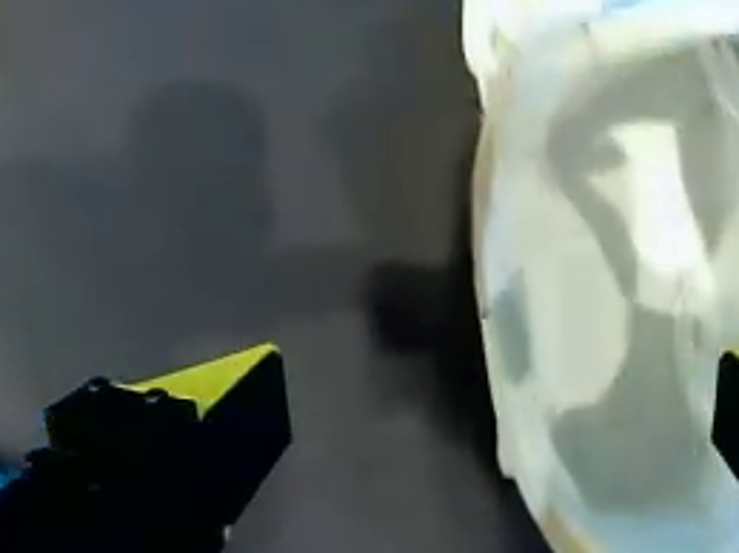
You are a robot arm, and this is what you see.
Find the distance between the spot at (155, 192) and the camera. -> around 28.6 centimeters
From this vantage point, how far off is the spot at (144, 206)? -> around 28.9 centimeters
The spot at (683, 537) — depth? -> around 13.0 centimeters
